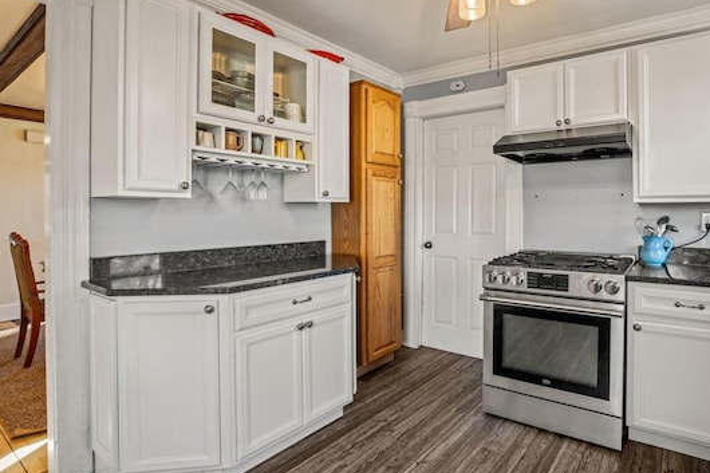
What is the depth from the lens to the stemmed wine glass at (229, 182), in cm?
259.9
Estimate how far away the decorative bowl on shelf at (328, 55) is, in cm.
289.8
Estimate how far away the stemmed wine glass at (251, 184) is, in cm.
267.6
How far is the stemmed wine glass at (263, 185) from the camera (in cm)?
260.9
